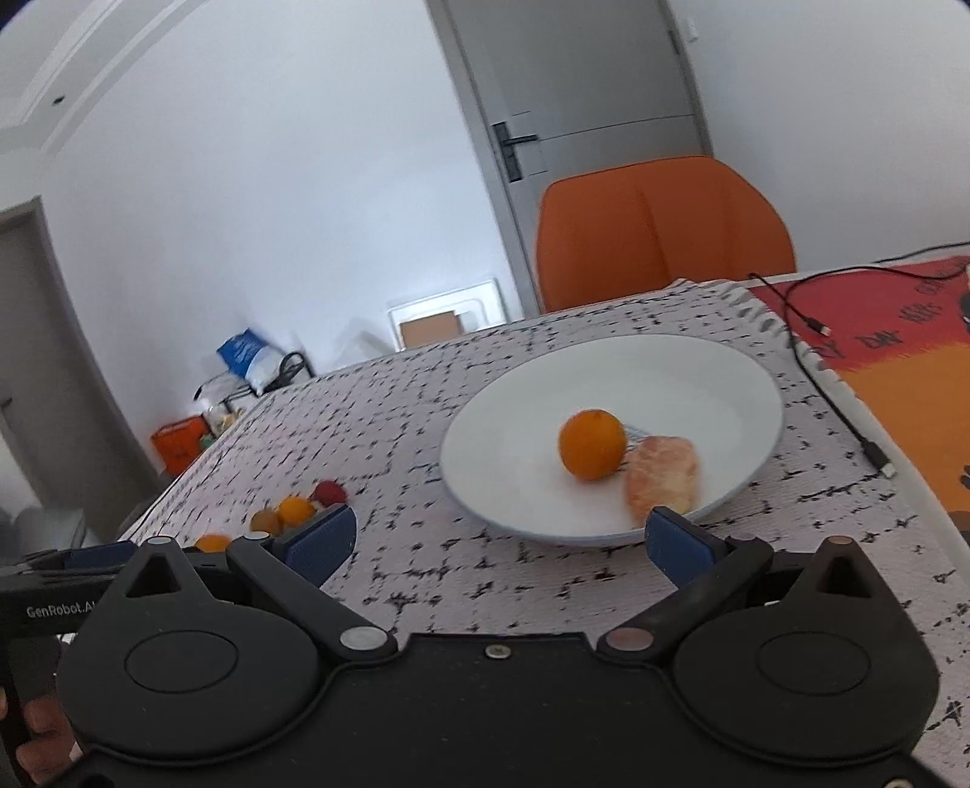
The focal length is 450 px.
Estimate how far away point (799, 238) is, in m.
1.011
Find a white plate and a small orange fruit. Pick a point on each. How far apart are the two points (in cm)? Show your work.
White plate: at (698, 390), depth ≈ 28.0 cm
Small orange fruit: at (594, 436), depth ≈ 24.5 cm
Gap in the image plane ≈ 8.4 cm
Depth gap = 28.0 - 24.5 = 3.5 cm
Distance = √(gap in the image plane² + depth gap²) = √(8.4² + 3.5²) = 9.1 cm
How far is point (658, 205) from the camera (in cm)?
72.9
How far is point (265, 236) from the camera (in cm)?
169.2
